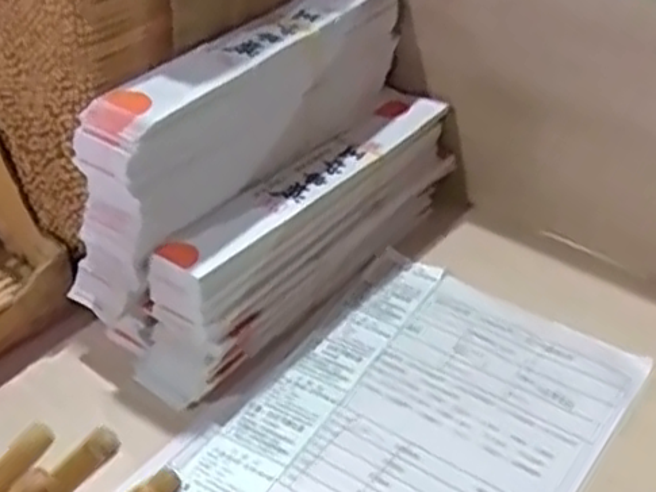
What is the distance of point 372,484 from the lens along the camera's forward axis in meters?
0.517

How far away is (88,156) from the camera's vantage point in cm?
52.3

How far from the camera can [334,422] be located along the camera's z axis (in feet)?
1.802

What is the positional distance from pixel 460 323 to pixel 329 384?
4.43 inches

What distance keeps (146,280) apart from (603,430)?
11.50 inches

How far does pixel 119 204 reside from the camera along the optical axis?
521 mm

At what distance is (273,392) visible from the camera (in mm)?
563

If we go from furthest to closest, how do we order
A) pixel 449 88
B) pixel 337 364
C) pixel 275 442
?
pixel 449 88 > pixel 337 364 > pixel 275 442

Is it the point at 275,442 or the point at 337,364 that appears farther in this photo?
the point at 337,364

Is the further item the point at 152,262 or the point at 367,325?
the point at 367,325

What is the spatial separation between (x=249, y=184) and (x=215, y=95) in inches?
3.22

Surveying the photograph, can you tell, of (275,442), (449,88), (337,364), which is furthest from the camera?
(449,88)

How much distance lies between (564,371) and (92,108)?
341 mm

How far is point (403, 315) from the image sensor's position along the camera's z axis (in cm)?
62.7

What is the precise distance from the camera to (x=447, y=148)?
71.8cm

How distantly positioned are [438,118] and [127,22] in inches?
10.28

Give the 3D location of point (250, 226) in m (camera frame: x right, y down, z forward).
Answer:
(-0.049, -0.013, 0.569)

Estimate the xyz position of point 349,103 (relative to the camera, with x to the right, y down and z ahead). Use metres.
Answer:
(0.016, -0.108, 0.675)

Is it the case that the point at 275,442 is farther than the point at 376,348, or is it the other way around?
the point at 376,348

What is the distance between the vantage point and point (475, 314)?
0.637 m

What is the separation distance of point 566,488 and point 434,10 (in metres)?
0.366

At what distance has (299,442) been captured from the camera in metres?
0.534

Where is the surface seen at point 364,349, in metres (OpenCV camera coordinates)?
(0.024, 0.069, 0.598)
